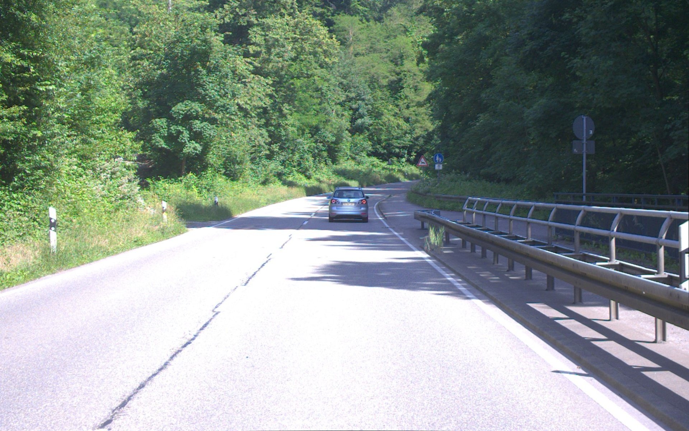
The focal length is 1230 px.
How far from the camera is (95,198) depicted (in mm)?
38092

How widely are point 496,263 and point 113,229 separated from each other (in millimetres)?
11839

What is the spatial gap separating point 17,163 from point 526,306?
15429 mm

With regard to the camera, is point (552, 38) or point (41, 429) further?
point (552, 38)

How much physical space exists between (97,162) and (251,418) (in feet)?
114

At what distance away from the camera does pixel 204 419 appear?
8387 millimetres

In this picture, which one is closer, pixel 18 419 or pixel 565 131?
pixel 18 419

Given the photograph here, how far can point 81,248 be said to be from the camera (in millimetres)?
26079

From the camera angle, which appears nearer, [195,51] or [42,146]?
[42,146]

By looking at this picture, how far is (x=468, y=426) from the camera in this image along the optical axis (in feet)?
26.5

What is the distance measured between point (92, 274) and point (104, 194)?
19.8 m

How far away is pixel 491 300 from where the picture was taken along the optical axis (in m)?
17.1

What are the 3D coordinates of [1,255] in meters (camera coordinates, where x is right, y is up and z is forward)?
(-5.82, -0.76, 20.99)

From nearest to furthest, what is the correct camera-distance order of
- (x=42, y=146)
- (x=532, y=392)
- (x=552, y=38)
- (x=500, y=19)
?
(x=532, y=392) → (x=42, y=146) → (x=552, y=38) → (x=500, y=19)

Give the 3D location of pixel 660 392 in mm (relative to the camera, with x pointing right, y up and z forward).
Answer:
(2327, -1316, 8984)

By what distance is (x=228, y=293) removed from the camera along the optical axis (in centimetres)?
1823

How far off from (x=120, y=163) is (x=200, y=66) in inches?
693

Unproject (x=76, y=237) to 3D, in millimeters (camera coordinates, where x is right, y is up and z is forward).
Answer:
(-5934, -588, 27518)

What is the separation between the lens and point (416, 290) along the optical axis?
1864 centimetres

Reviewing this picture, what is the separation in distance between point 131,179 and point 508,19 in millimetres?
29838

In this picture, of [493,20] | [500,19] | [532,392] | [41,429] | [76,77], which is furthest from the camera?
[493,20]

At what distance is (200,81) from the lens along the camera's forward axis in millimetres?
62461

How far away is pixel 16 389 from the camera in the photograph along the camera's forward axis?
31.2 feet
